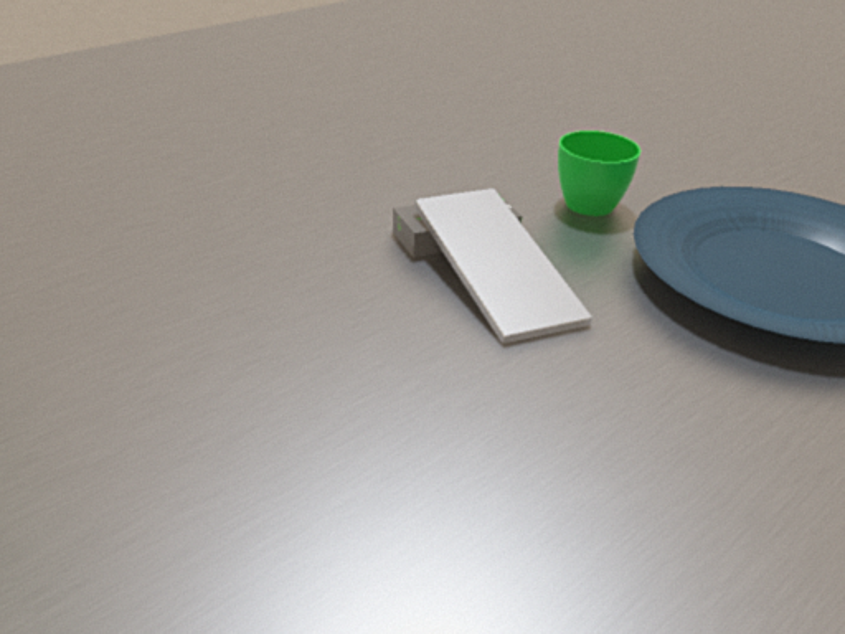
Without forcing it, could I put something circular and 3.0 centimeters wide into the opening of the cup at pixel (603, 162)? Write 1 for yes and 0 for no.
1
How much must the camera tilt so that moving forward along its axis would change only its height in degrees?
57
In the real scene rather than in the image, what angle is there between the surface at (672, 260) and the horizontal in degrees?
14
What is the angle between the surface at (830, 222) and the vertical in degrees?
75
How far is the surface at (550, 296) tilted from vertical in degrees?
80
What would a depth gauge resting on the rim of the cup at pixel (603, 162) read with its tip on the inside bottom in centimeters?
3.3
